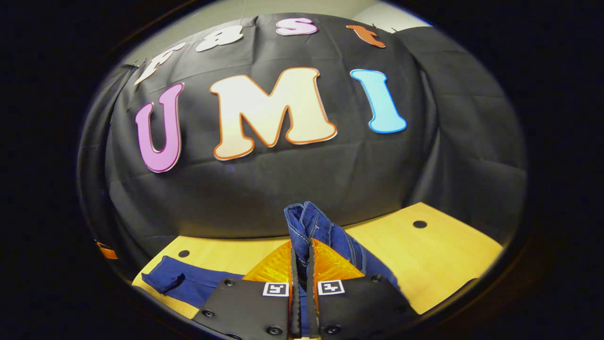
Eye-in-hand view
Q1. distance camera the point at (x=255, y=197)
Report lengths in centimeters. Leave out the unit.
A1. 42.9

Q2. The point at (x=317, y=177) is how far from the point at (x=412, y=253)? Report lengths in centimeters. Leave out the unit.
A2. 39.6

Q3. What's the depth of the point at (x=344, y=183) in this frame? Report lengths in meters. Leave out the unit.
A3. 0.458

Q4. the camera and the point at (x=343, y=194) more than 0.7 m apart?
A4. no

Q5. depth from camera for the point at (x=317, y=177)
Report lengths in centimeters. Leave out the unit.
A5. 44.2

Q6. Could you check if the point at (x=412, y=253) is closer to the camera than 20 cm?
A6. no

